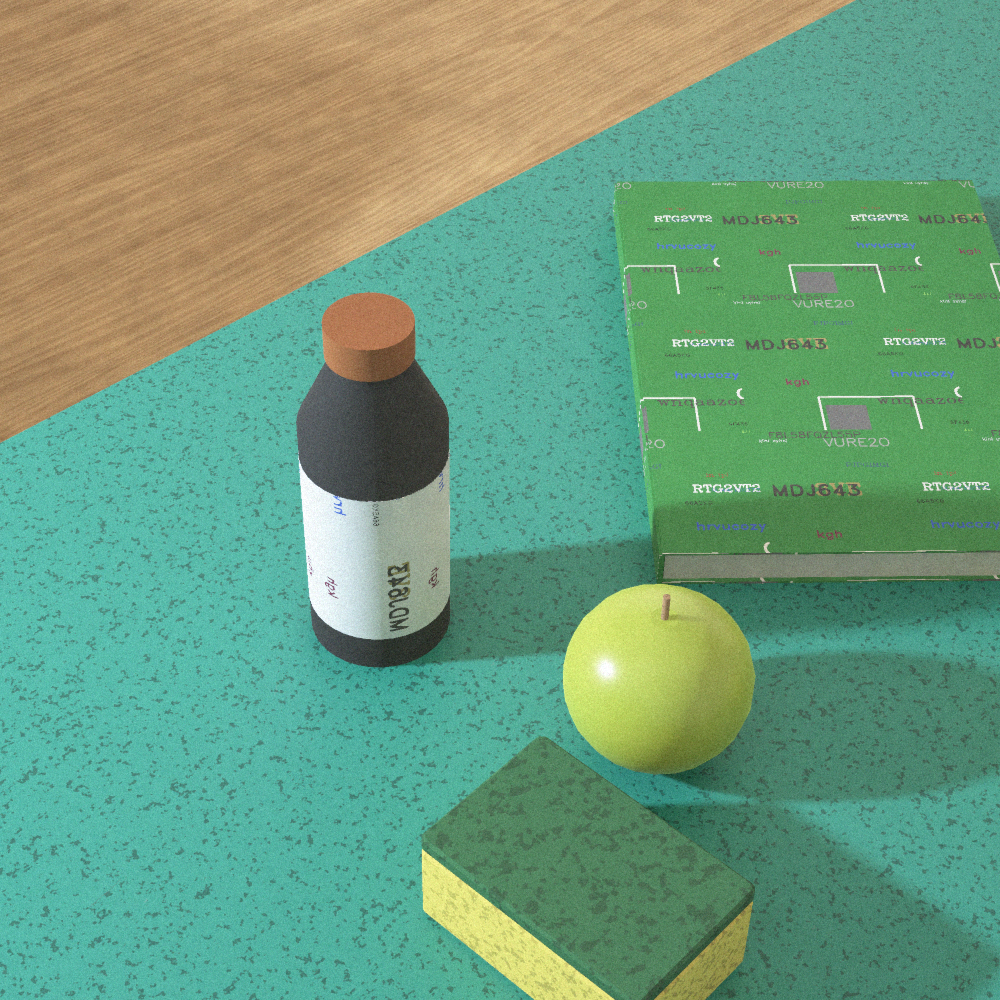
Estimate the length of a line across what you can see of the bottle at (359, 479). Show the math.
Actual span ≈ 5.0 cm
Edge pixels: (300, 480), (449, 478)
Span in the image = √((449 − 300)² + (480 − 478)²) = 149 px
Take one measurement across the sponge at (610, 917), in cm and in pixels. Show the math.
Actual span ≈ 9.7 cm
Edge pixels: (455, 807), (712, 990)
Span in the image = √((712 − 455)² + (990 − 807)²) = 315 px
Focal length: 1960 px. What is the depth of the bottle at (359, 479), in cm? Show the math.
Distance from the camera = focal length × actual span / span in the image = 1960 × 5.0 / 149 = 65.8 cm
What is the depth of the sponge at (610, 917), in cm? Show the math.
Distance from the camera = focal length × actual span / span in the image = 1960 × 9.7 / 315 = 60.4 cm
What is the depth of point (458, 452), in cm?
79.3
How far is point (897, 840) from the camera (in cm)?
65.6
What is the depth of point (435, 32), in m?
2.386
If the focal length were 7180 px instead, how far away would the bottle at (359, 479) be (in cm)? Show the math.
Distance from the camera = focal length × actual span / span in the image = 7180 × 5.0 / 149 = 240.9 cm
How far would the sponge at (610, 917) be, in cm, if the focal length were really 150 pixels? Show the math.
Distance from the camera = focal length × actual span / span in the image = 150 × 9.7 / 315 = 4.6 cm
